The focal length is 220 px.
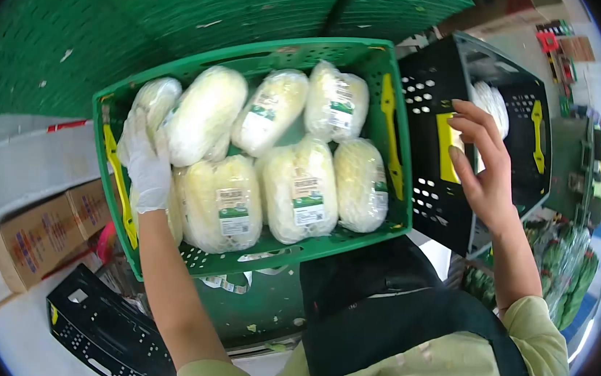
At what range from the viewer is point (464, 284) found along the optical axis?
1.52m

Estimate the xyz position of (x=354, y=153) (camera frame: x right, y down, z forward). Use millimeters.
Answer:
(108, -68, 429)

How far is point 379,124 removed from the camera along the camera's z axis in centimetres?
47.9

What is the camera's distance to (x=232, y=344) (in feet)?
4.54

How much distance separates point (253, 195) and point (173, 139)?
0.19m

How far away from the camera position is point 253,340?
4.678 ft

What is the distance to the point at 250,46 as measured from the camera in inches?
12.83

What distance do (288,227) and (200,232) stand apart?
169mm

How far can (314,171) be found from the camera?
15.82 inches

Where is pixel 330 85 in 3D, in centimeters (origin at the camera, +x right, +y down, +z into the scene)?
(6.9, -23.0, 46.3)

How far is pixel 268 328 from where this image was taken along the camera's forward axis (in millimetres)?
1392

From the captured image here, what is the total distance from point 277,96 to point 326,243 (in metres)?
0.32

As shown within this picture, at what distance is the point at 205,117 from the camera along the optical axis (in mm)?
322

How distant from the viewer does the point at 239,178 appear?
0.41 m

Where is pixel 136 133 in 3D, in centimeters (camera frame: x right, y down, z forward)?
(-28.1, -9.1, 30.0)

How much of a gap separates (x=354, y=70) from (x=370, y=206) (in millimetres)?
360

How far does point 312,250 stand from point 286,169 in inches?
6.75

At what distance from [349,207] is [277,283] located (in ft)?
3.49
